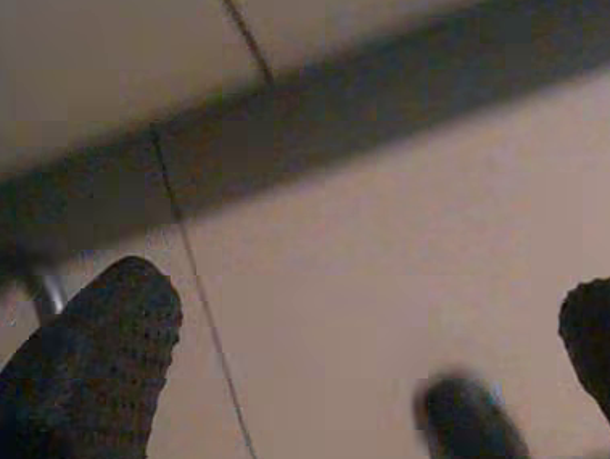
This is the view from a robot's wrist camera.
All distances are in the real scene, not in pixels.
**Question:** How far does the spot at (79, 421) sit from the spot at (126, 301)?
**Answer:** Around 2.1cm

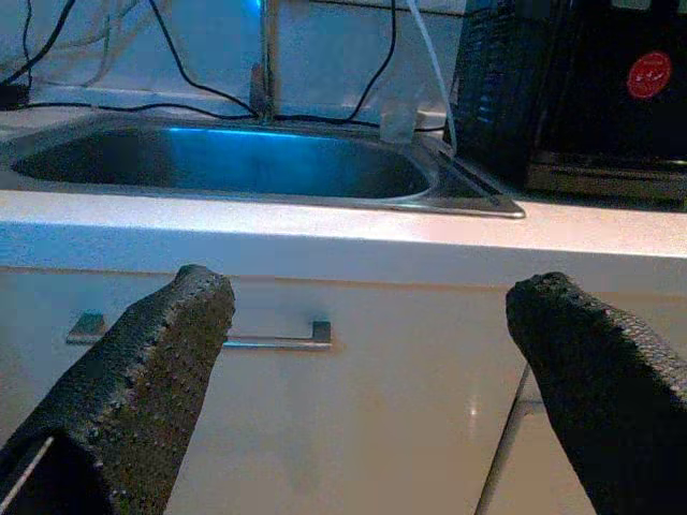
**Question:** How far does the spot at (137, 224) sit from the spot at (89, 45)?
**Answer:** Around 58.3cm

